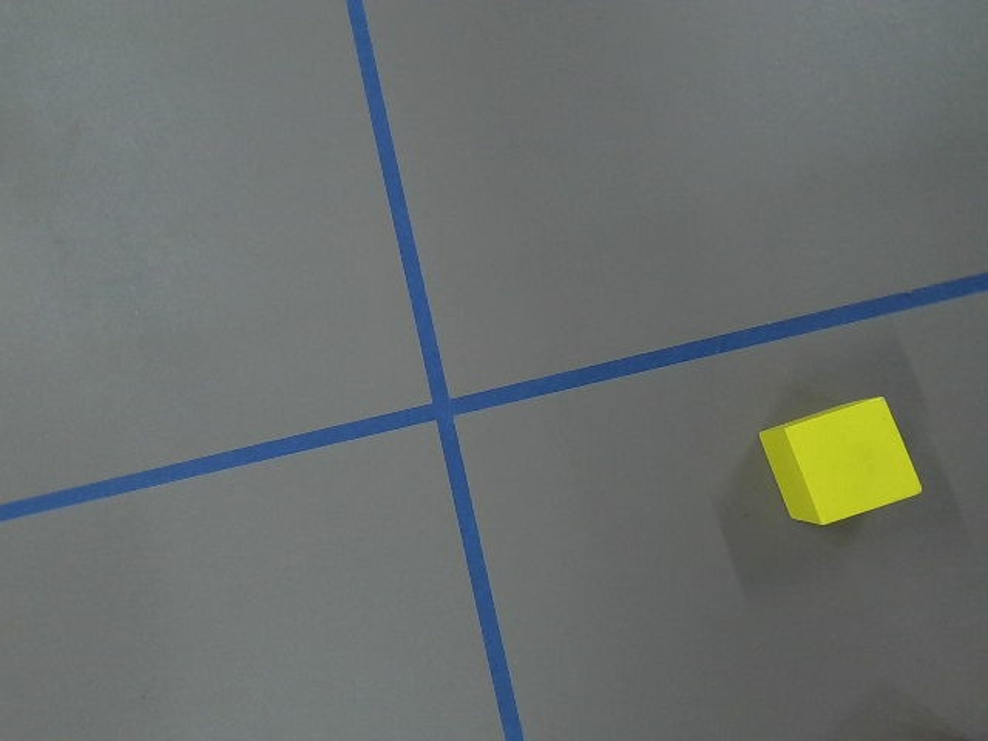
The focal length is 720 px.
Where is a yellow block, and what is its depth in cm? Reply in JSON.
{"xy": [842, 463], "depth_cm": 34.6}
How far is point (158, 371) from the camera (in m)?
0.434
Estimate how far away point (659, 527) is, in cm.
39.8
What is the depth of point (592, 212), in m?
0.419
